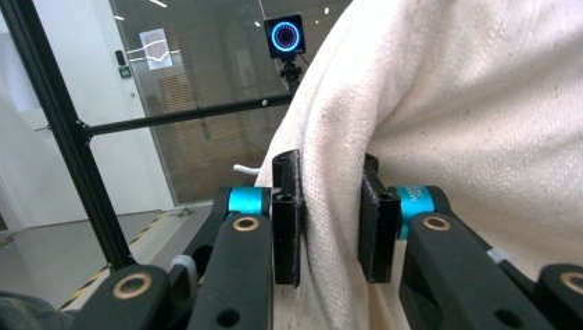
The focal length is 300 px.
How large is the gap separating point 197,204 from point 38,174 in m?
1.592

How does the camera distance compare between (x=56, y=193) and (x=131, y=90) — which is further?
(x=56, y=193)

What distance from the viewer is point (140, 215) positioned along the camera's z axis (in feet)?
9.438

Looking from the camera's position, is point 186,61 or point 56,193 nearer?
point 186,61

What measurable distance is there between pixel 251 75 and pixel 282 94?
1411 millimetres

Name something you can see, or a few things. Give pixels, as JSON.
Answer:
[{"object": "cream fabric", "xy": [447, 103]}]

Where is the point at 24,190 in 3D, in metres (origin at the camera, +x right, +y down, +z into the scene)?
(-2.629, 0.253, 2.947)

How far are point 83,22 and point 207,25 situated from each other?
0.981 meters

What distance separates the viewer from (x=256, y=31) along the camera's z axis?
7.728 ft

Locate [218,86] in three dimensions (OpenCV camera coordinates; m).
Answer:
(-0.600, -0.647, 2.483)

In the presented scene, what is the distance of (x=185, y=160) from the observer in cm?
272.0

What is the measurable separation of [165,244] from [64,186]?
150.4 cm

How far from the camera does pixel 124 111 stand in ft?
8.366

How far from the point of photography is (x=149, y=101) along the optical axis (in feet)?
8.327

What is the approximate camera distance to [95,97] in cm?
252.6

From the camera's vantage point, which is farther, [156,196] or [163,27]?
[156,196]

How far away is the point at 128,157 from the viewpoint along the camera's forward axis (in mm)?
2731

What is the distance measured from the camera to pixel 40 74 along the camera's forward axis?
116.4 centimetres
